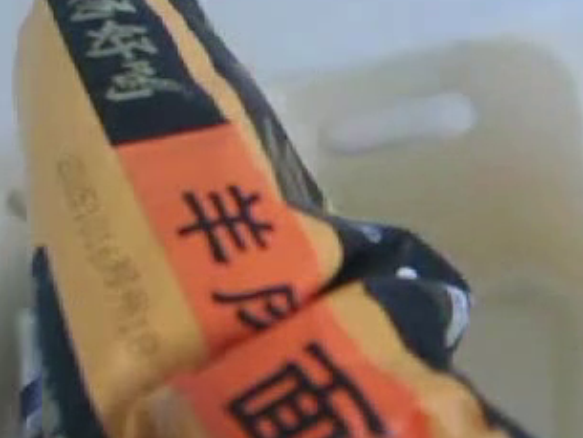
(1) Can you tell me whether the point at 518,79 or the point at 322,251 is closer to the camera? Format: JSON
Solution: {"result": "point at 322,251"}
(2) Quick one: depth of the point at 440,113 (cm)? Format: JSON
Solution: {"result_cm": 43.0}
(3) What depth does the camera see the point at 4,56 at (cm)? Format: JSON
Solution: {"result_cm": 46.9}
